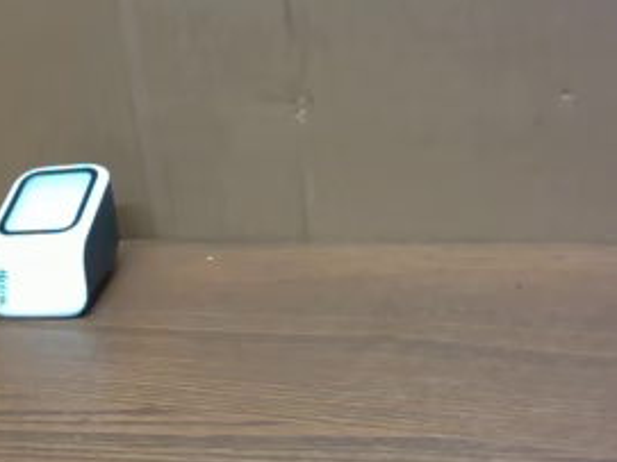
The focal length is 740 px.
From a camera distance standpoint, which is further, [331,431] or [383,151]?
[383,151]

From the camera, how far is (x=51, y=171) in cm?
60.9

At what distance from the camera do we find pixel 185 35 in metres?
0.61

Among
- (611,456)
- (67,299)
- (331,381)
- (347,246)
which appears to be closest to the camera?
(611,456)

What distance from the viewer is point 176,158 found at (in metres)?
0.66

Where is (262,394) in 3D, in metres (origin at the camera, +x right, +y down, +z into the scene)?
(-0.028, 0.099, 0.445)

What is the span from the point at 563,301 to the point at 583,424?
136 mm

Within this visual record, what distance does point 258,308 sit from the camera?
1.805 ft

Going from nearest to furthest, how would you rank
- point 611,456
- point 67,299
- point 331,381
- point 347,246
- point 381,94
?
point 611,456, point 331,381, point 67,299, point 381,94, point 347,246

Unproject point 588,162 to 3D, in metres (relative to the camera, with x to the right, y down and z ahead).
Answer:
(0.197, -0.048, 0.585)

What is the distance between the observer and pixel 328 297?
0.56m

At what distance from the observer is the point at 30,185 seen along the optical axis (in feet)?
1.96

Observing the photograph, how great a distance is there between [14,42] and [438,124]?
1.241ft

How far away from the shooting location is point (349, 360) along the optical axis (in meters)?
0.48

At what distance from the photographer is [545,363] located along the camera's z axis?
464 mm

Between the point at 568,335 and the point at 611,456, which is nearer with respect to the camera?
the point at 611,456

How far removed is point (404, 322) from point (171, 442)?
7.34 inches

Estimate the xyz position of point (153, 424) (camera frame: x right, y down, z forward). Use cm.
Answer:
(-9.1, 11.4, 42.2)

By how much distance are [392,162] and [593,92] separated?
144mm

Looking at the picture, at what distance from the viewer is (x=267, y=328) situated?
1.707ft

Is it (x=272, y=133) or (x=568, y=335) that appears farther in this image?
(x=272, y=133)

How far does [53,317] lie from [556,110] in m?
0.40

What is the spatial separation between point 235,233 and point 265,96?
0.426ft
